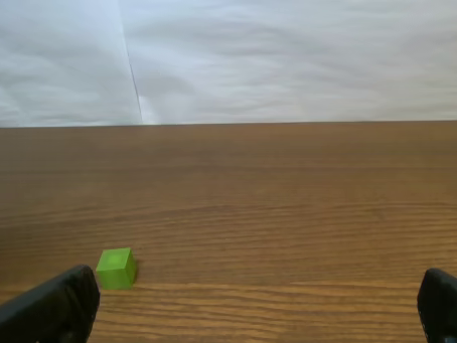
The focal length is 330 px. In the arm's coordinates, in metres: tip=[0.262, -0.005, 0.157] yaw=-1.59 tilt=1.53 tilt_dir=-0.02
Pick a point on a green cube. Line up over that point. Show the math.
Green cube: pixel (118, 265)
Going straight down, the gripper lands: below the picture
Error right in the picture ~ -0.131 m
Error up in the picture ~ 0.148 m
Picture right, in the arm's axes = (cos(yaw), sin(yaw)) = (cos(-1.59), sin(-1.59)) = (-0.019, -1.000)
Picture up, in the arm's axes = (-sin(yaw), cos(yaw)) = (1.000, -0.019)
Move = error right * picture right + error up * picture up = -0.131 * (-0.019, -1.000) + 0.148 * (1.000, -0.019) = (0.150, 0.128) m
Goal = tip + move = (0.262, -0.005) + (0.150, 0.128) = (0.412, 0.123) m
Length of the move = sqrt(0.150**2 + 0.128**2) = 0.197 m
Lined up before the move (within 0.02 m)? 0.197 >= 0.02, so no
